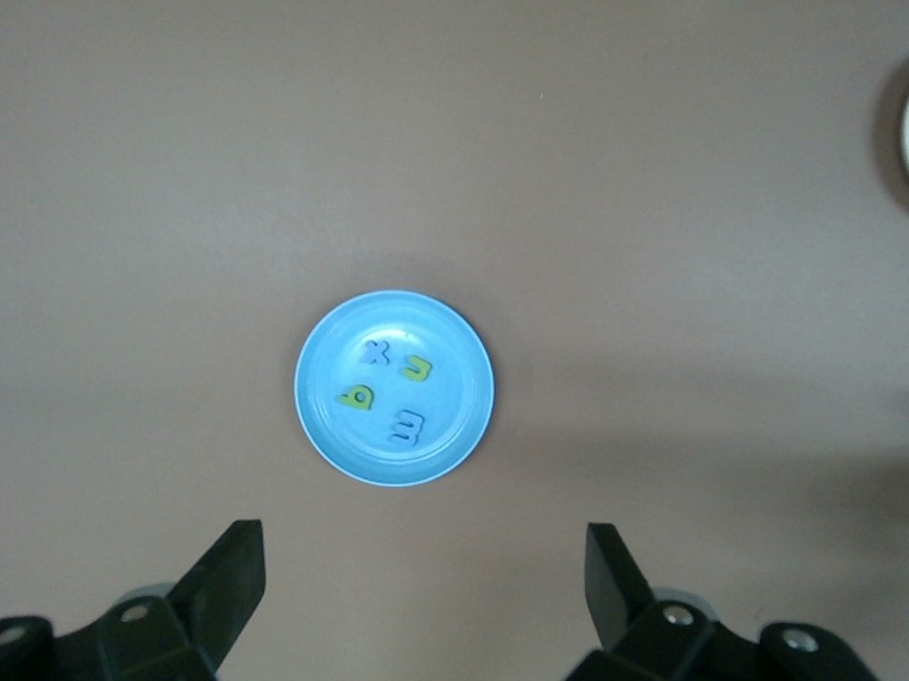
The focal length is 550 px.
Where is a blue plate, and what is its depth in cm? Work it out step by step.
Position in the image: (392, 382)
Opposite edges: (294, 388), (493, 388)
Apparent size = 493 - 294 = 199 px
Real size ~ 20.0 cm
Depth = focal length * real size / apparent size = 550 * 20.0 / 199 = 55.3 cm
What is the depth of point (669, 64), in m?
0.549
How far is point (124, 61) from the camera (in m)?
0.545
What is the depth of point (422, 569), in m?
0.595
